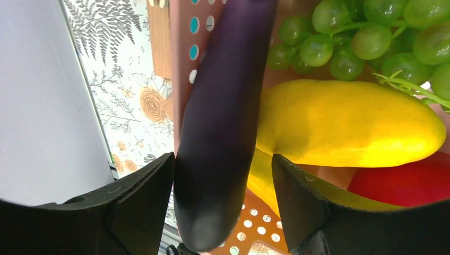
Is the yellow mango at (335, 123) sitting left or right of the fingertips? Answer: right
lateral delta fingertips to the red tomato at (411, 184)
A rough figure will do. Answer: right: 4 in
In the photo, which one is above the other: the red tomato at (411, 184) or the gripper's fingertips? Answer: the gripper's fingertips
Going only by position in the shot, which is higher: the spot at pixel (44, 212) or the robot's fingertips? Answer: the robot's fingertips
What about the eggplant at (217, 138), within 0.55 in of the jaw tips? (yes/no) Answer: no
